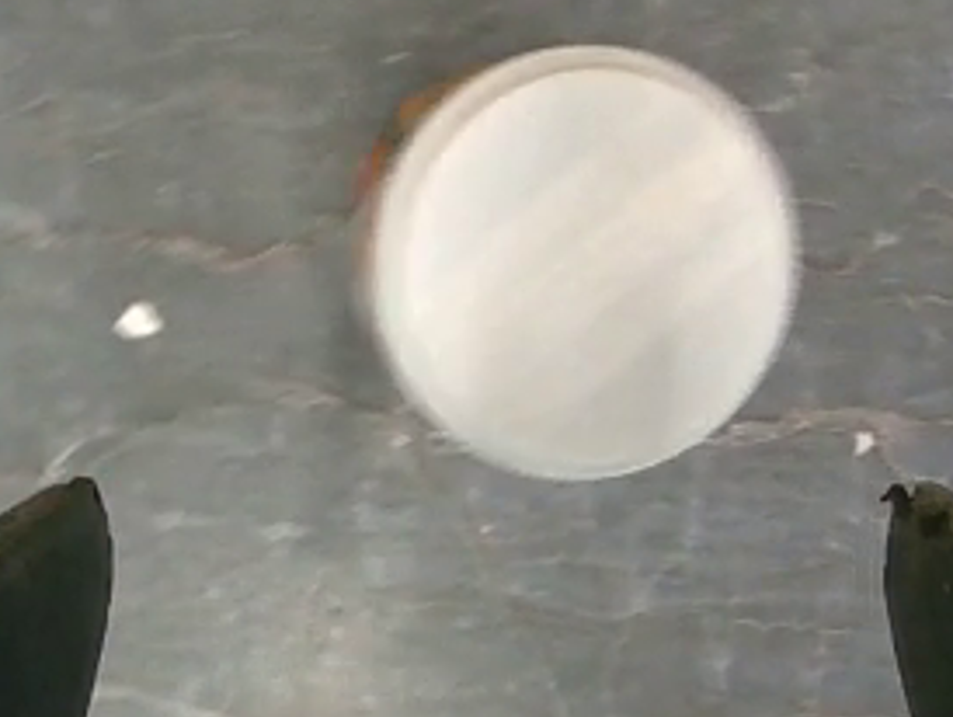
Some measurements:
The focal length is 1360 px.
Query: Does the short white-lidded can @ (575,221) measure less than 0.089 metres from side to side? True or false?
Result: true
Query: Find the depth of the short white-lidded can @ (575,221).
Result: 0.202 metres
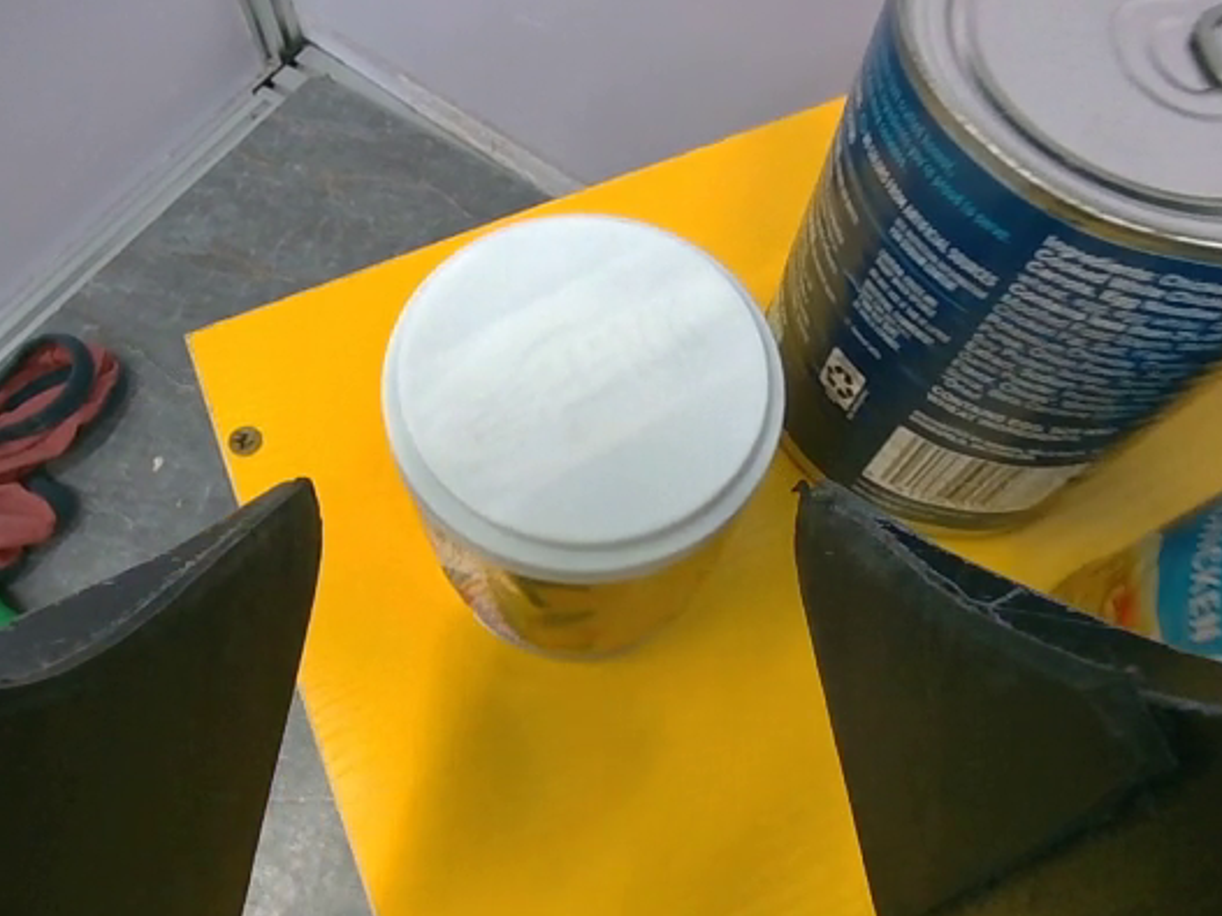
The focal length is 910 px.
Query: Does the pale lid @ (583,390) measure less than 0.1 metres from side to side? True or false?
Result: true
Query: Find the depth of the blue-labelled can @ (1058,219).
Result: 0.120 metres
